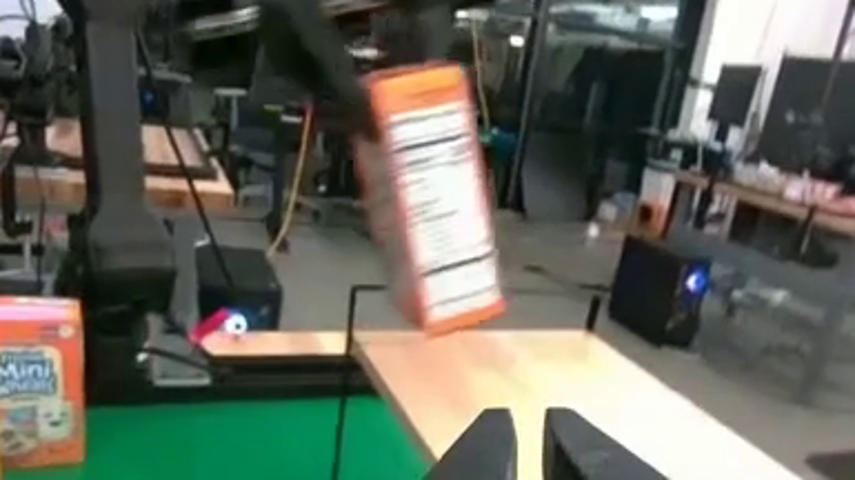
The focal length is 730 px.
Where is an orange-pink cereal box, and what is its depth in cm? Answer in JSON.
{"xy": [21, 332], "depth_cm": 50.4}
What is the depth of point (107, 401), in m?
0.65
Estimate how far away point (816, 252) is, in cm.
347.0
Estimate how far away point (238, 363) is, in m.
0.73
